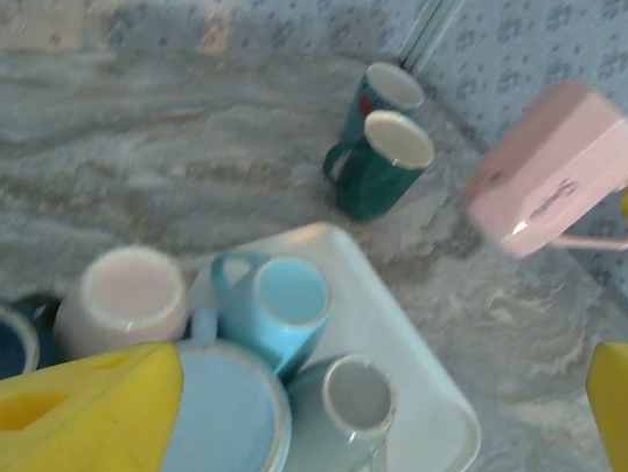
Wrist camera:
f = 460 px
how far to the dark blue mug at 28,348 from the fingertips
Answer in centimetres. Round it. Answer in JSON.
Answer:
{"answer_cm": 24}
What side-to-side motion aligns the claw with the white mug at 127,302, in centimetres? Round it. Answer in JSON. Positive means right.
Answer:
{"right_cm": -15}
Relative to the gripper's current aim, how far over and up or down is the white tray at 435,432, in centimetres? Round it. Answer in JSON. Use signs: + is right and up.
Answer:
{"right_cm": 5, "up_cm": -30}
Depth reading at the light blue mug at 274,307, in centimetres? Round it. Answer in JSON.
Answer:
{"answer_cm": 30}
After a 10 cm push forward along its pointing axis, is the end effector still shy of the white tray at 435,432? Answer in JSON.
Answer:
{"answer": true}
Tell me whether the light blue mug at 274,307 is left or right of the end effector. Answer in JSON.
Answer:
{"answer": "left"}
Forward gap along the approach axis between gripper tips and the white mug at 127,302, in centimetres? Round it. Answer in JSON.
Answer:
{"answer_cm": 14}
